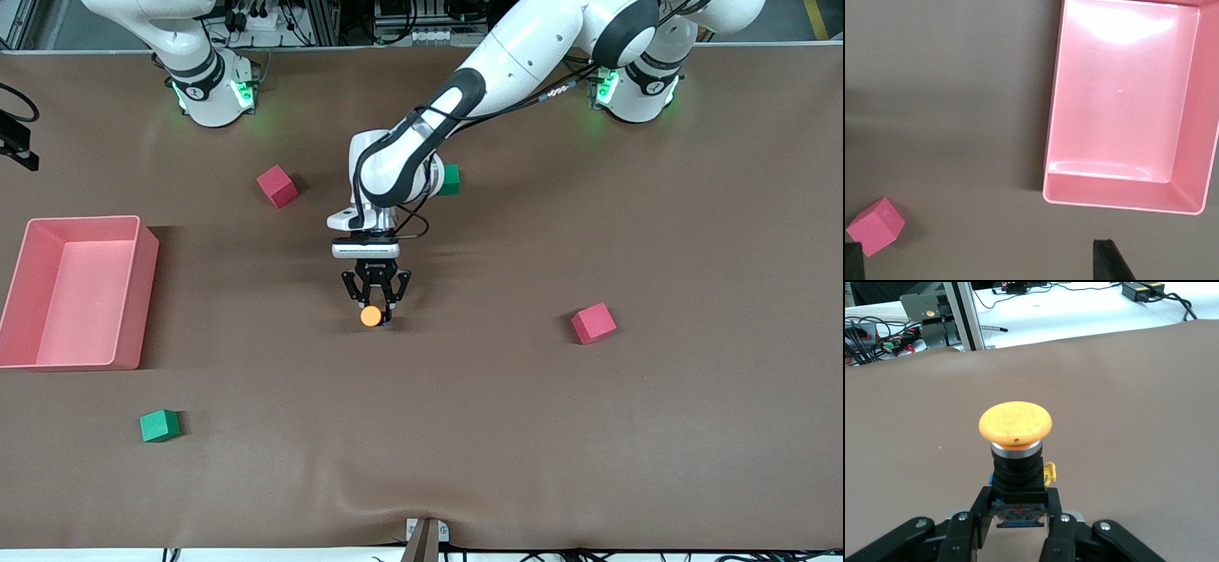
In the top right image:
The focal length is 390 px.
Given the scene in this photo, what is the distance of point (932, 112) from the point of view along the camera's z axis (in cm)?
64.6

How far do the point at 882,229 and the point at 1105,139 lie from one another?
39.6cm

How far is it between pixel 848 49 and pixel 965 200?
1.058 ft

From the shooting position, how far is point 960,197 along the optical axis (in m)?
0.69

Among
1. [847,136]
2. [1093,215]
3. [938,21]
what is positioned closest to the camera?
[938,21]

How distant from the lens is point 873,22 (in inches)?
23.65

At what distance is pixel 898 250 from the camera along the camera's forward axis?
0.71 m

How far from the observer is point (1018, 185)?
68.9 centimetres

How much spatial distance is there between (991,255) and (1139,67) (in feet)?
1.37

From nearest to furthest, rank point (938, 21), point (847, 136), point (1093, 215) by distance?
point (938, 21), point (847, 136), point (1093, 215)

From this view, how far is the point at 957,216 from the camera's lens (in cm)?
69.9

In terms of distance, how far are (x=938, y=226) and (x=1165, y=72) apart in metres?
0.47

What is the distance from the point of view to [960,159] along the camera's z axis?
2.201 feet

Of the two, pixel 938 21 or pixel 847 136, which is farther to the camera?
pixel 847 136

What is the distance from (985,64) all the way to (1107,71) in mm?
200

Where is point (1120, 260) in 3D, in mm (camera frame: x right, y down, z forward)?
(29, 40, 136)

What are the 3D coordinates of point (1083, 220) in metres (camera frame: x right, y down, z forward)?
(0.089, 0.140, 0.712)

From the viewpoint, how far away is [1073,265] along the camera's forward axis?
0.73 m

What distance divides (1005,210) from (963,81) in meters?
0.24

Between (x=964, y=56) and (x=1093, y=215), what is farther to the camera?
(x=1093, y=215)

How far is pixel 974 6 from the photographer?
0.60 meters

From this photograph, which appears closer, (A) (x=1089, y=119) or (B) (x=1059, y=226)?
(A) (x=1089, y=119)

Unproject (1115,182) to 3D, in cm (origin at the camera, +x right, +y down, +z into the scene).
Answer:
(14.0, 7.1, 67.8)
